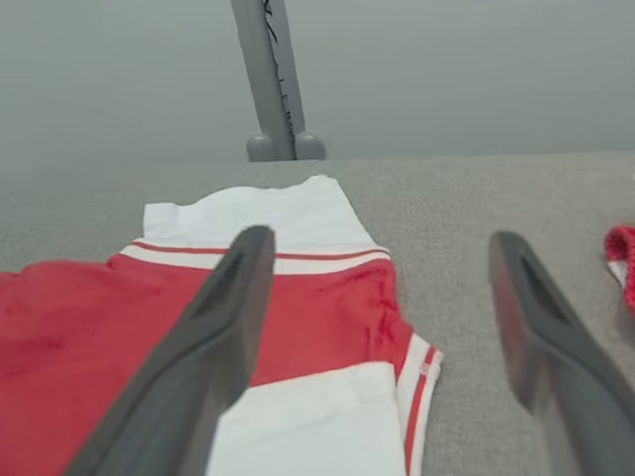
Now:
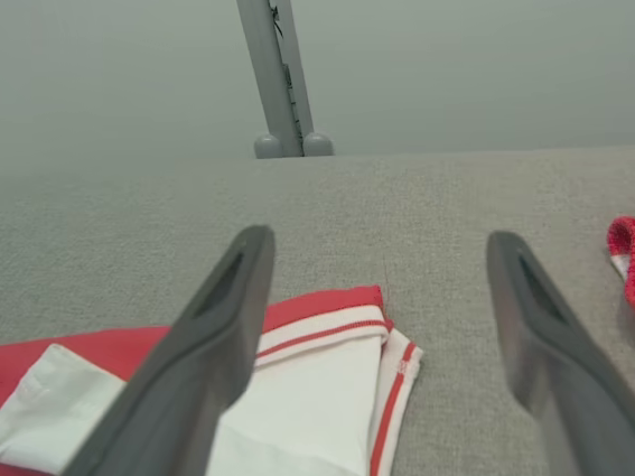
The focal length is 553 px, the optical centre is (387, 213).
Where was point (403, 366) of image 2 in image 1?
[425, 369]
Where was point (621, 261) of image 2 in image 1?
[618, 267]
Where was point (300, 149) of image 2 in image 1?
[292, 148]
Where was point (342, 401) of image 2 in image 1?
[371, 401]
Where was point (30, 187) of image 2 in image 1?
[33, 189]
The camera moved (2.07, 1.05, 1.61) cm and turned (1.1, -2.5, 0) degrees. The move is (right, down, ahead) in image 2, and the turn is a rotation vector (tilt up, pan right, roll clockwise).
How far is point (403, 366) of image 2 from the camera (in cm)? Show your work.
Same point in image 1: (425, 369)
Lens distortion: small
With the camera's turn undone = (425, 369) rotated by (-1.1, 2.5, 0) degrees = (450, 381)
Shift in x = 450 - 403 = 47 px
Pixels from centre = 450 - 387 = 63 px
Depth = (focal length * move right - pixels from centre * move ahead) / shift = (553 * 2.07 - 63 * 1.61) / 47 = (1144.71 - 101.43) / 47 = 1043.28 / 47 = 22.2 cm
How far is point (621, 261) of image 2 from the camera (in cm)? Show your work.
Same point in image 1: (618, 267)
Lens distortion: small
With the camera's turn undone = (618, 267) rotated by (-1.1, 2.5, 0) degrees = (647, 279)
Shift in x = 647 - 621 = 26 px
Pixels from centre = 647 - 387 = 260 px
Depth = (focal length * move right - pixels from centre * move ahead) / shift = (553 * 2.07 - 260 * 1.61) / 26 = (1144.71 - 418.6) / 26 = 726.11 / 26 = 27.9 cm
